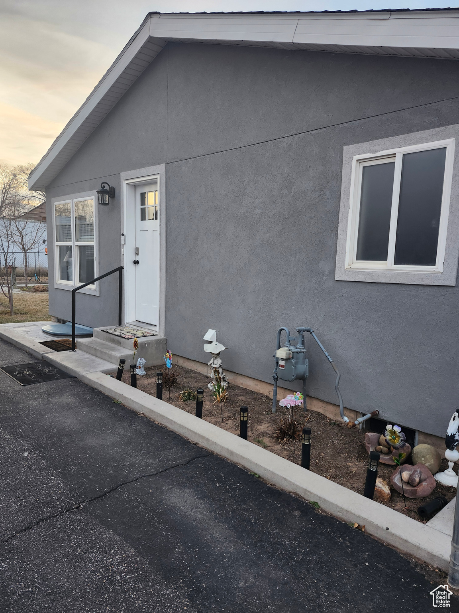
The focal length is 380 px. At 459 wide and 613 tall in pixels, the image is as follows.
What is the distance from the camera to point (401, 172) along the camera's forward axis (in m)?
3.48

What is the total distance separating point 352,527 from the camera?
8.25 ft

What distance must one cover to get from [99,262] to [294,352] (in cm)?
515

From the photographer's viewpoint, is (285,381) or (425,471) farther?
(285,381)

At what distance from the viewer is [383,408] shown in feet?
12.0

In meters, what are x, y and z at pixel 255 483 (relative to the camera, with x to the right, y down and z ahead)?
(0.21, 1.39, 3.01)

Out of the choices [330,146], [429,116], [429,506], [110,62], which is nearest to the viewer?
[429,506]

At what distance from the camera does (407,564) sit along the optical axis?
7.23ft

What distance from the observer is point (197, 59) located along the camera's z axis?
5.43 m

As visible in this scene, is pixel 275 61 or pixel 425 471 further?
pixel 275 61

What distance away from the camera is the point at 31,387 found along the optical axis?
518cm

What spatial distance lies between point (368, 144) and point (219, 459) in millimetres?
3225

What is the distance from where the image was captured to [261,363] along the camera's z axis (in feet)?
15.8

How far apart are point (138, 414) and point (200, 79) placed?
15.1ft

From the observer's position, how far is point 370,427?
391 cm

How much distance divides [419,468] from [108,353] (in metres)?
4.51

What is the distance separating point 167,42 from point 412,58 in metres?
3.99

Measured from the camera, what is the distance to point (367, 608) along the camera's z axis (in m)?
1.91

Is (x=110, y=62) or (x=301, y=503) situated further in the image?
(x=110, y=62)

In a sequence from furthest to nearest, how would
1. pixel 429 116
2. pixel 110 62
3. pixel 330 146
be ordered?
pixel 110 62 → pixel 330 146 → pixel 429 116

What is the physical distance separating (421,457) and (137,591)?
237cm

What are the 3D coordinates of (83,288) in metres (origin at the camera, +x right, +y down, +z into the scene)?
(-3.17, -0.38, 8.29)

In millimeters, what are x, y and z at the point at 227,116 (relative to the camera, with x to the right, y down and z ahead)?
(-24, -2500, 5039)
